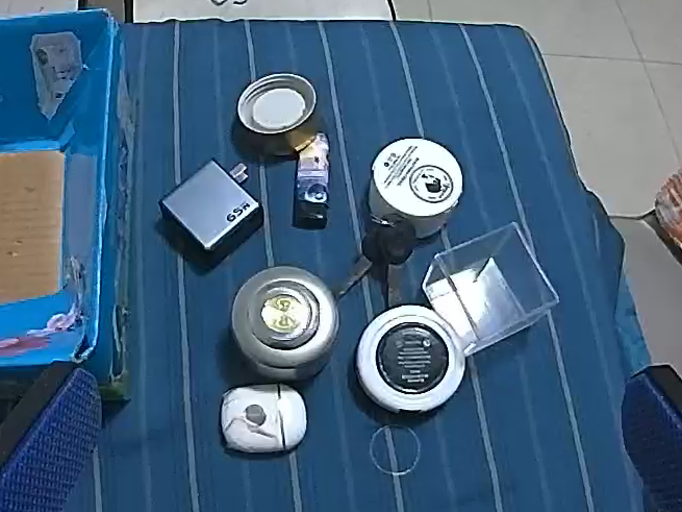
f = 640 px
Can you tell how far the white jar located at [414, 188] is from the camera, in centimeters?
46.0 cm
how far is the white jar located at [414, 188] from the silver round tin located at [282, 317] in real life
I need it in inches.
5.4 in
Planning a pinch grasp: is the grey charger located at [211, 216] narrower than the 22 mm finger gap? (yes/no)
No
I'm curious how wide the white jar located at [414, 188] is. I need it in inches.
2.6 in
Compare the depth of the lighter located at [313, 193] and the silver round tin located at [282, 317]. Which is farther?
The lighter
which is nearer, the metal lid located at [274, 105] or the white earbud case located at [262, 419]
The white earbud case
